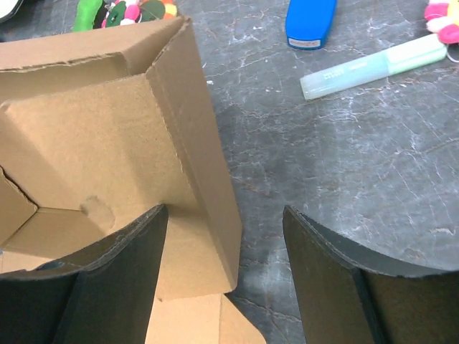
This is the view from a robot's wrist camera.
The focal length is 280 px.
Q1. I'm trying to figure out which is farther from the gripper's fingertips, the blue eraser located at (310, 17) or the cardboard located at (109, 132). Which is it?
A1. blue eraser

Q2. which direction does the green highlighter located at (421, 51) need to go to line up with the gripper, right or left as seen in the picture?
A2. left

Q3. In this wrist-camera image, is the cardboard located at (109, 132) farther from the camera than the green highlighter located at (421, 51) or closer to it?
A3. closer

Q4. Looking from the cardboard located at (109, 132) in the image, is the green highlighter located at (421, 51) up or down?
A4. up

